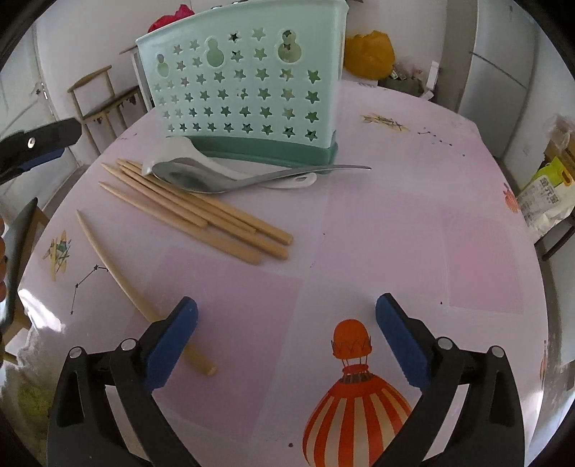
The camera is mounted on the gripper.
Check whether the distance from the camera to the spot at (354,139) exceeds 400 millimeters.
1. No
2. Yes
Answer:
1
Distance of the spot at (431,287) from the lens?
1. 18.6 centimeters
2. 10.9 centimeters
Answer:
2
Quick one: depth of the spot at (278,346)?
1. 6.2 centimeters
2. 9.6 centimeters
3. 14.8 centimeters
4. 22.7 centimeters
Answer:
2
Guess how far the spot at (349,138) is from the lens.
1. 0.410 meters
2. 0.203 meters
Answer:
2
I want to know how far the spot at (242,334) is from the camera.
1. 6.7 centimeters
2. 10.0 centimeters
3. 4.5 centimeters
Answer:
2
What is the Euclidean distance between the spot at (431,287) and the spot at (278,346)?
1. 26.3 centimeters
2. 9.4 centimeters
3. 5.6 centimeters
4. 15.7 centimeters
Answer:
2
